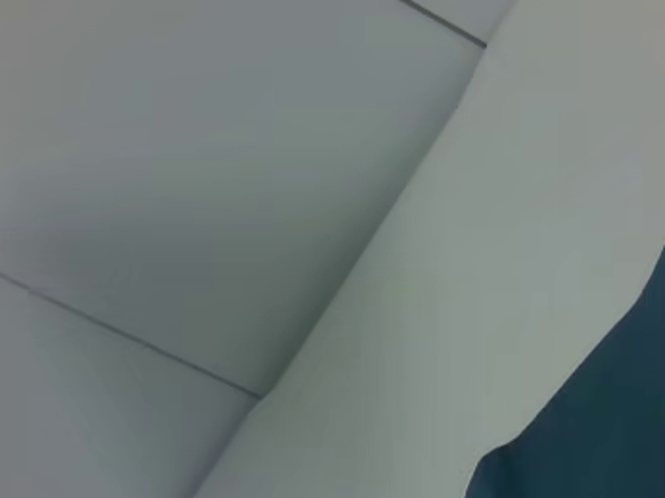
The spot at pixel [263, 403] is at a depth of 111.6 cm.
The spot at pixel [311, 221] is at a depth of 103.4 cm.
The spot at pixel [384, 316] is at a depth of 89.1 cm.
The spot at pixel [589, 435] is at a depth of 53.0 cm.
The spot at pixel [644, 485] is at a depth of 47.2 cm.
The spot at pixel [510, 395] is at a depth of 62.7 cm.
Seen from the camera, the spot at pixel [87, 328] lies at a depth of 109.5 cm.
